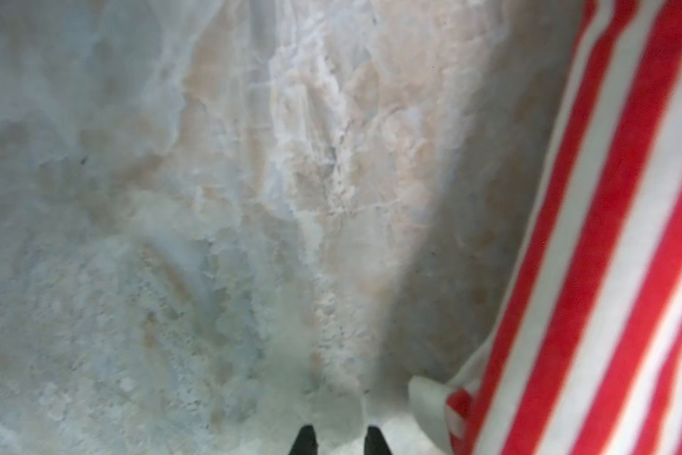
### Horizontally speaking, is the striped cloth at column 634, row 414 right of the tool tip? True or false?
True.

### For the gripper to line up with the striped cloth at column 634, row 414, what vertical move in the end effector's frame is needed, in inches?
Roughly 1.5 inches up.

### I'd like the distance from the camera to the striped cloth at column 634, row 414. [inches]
Looks like 2.3 inches.

